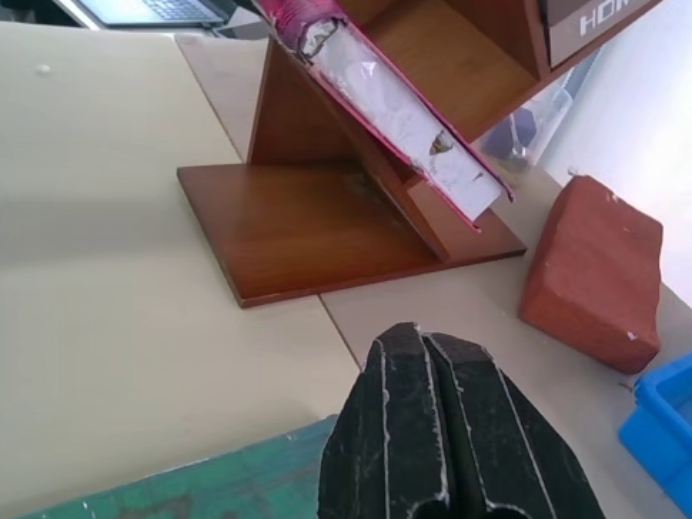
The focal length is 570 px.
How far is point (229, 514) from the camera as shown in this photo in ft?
0.92

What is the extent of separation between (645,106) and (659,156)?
7.9 cm

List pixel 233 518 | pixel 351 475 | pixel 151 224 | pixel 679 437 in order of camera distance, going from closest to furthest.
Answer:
1. pixel 351 475
2. pixel 233 518
3. pixel 679 437
4. pixel 151 224

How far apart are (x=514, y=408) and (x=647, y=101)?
910 millimetres

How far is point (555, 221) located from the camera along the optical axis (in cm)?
55.3

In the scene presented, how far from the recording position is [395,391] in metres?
0.07

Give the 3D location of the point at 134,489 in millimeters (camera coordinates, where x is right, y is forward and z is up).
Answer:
(-104, 278, -114)

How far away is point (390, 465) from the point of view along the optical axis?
0.06 m

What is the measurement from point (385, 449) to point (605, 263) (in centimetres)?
51.1

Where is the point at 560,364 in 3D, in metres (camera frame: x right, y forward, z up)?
(0.178, 0.456, -0.087)

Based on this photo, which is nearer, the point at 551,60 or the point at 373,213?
the point at 551,60

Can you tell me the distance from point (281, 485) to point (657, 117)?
79.4 cm

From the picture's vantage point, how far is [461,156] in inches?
10.46

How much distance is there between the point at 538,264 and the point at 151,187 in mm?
345

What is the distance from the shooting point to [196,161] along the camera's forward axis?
522 mm

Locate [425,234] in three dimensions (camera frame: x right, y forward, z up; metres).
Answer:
(0.067, 0.470, 0.021)

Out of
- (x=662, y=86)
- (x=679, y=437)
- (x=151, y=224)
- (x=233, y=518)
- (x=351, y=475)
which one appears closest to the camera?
(x=351, y=475)

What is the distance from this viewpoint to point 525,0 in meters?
0.32

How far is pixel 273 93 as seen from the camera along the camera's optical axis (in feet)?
1.55

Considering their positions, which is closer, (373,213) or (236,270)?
(236,270)

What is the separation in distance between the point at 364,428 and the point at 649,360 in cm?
47.0

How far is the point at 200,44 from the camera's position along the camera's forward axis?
69.4 centimetres

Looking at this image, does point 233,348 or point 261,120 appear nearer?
point 233,348
